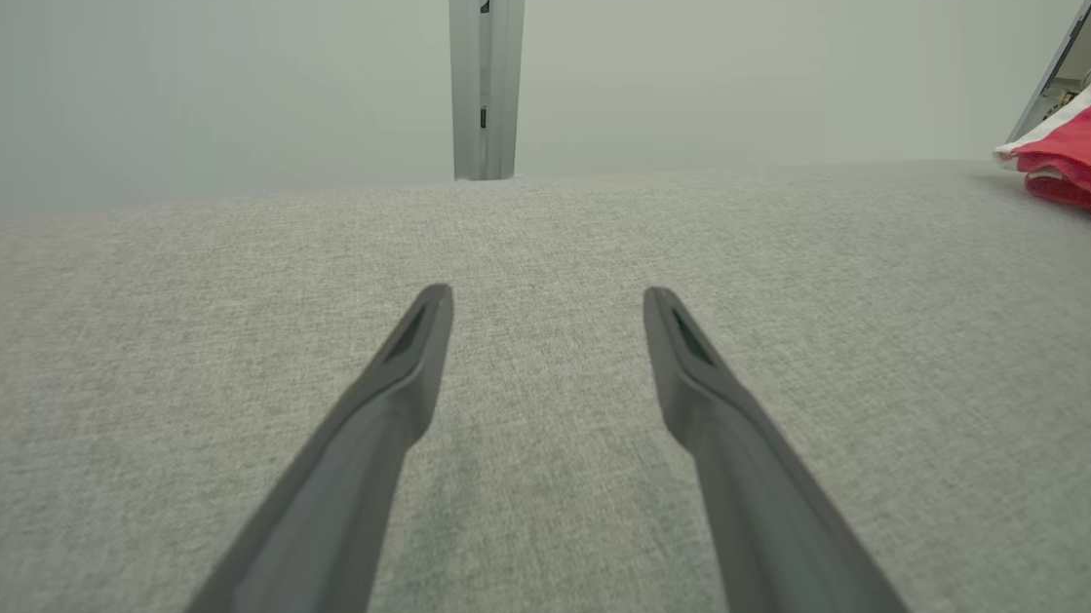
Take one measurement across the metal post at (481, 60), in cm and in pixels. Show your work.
Physical size ≈ 7.8 cm
Endpoints: (450, 60), (521, 60)
Size in the image = 521 − 450 = 71 px
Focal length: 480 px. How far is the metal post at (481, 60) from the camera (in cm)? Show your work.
Depth = focal length × physical size / size in the image = 480 × 7.8 / 71 = 52.7 cm
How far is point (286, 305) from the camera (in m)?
0.165
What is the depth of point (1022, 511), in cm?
11.6
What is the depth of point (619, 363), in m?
0.151
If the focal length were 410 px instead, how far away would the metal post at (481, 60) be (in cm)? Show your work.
Depth = focal length × physical size / size in the image = 410 × 7.8 / 71 = 45.0 cm
